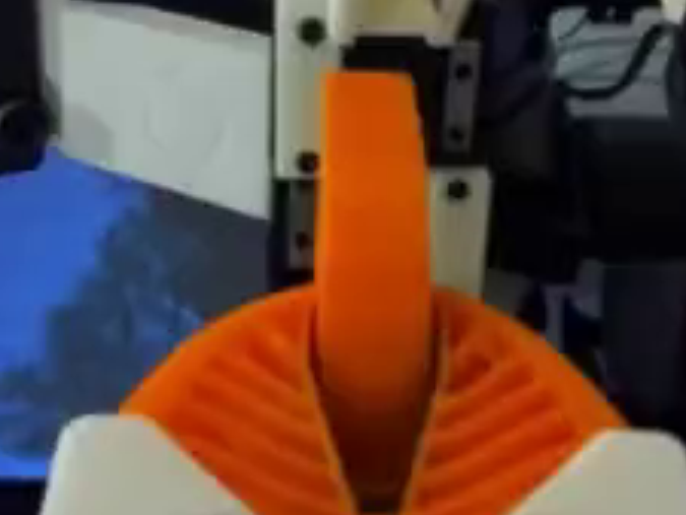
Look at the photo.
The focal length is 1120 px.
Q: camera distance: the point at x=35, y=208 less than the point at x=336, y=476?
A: No
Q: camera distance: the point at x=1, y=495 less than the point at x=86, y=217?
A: Yes
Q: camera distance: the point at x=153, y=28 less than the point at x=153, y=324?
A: Yes
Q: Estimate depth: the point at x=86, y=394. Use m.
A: 2.34
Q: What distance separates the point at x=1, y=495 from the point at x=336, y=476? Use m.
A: 1.45
